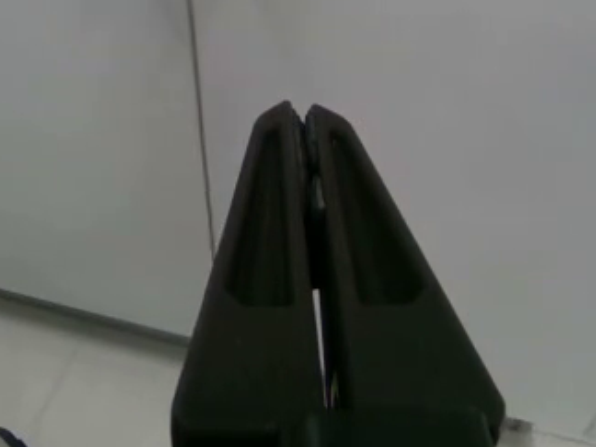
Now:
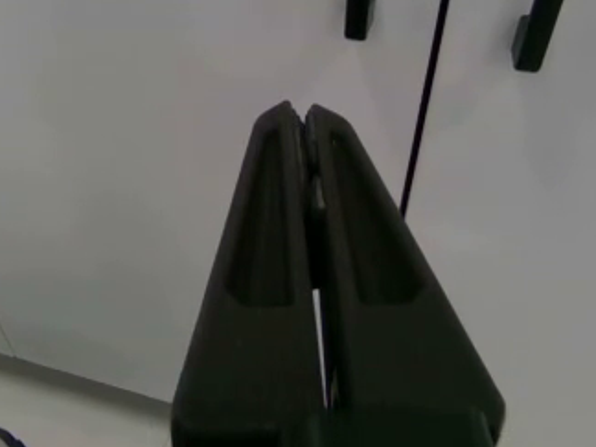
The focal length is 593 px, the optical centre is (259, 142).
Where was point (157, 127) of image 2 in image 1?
[15, 37]
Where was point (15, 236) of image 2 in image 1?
out of view
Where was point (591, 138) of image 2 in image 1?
[299, 18]
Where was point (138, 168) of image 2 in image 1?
[8, 75]
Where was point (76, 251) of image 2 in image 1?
out of view
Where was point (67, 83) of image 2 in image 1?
out of view
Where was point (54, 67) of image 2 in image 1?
out of view
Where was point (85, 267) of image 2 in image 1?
out of view
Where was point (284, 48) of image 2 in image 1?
out of view
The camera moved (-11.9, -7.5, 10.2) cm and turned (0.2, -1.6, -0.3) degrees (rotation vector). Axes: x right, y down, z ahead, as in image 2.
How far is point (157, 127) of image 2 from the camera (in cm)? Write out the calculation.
Same point in image 1: (15, 37)
Lens distortion: small
Without the rotation = (15, 37) rotated by (-0.2, 1.6, 0.3) degrees = (35, 39)
Disparity in x = 35 - 157 = -122 px
Pixels from centre = 35 - 259 = -224 px
Depth = (focal length × move right - pixels from centre × move ahead) / disparity = (593 × (-11.9) - (-224) × 10.2) / (-122) = (-7056.7 - (-2284.8)) / (-122) = -4771.9 / (-122) = 39.1 cm
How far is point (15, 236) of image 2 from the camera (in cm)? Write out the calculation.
Same point in image 1: out of view, so can't triangulate
Depth by eye ≈ 51.2 cm
